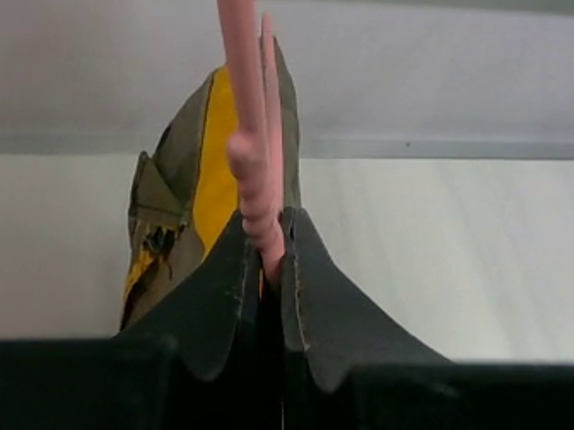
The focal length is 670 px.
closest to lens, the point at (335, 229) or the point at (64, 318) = the point at (64, 318)
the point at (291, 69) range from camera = 61.7 cm
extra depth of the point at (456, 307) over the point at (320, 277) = 54.0 cm
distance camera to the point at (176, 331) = 8.5 cm
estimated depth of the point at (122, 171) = 63.3 cm
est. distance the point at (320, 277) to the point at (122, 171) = 55.5 cm
